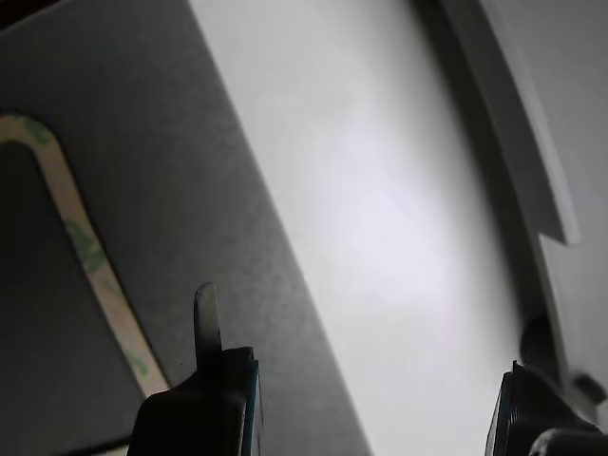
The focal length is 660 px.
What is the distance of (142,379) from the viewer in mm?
255

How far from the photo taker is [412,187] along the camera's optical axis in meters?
0.26

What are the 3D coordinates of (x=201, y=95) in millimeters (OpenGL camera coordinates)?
(-42, 55, -236)

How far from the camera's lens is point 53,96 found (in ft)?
0.74

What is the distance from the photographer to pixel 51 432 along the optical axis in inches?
10.02

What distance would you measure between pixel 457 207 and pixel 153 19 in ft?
0.47

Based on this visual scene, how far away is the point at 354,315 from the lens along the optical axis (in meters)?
0.26

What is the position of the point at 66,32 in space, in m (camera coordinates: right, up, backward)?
(-0.095, 0.081, -0.221)

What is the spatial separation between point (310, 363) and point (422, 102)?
0.375 ft

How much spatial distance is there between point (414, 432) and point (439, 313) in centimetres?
5.7

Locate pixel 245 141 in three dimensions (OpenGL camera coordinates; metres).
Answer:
(-0.026, 0.038, -0.242)

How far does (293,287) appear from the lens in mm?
257

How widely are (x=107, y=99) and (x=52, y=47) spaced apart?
0.03m

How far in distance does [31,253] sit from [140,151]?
60mm

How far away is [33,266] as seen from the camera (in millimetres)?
238

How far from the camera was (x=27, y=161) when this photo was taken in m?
0.23

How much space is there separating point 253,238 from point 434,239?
0.239ft

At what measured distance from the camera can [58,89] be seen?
226 millimetres
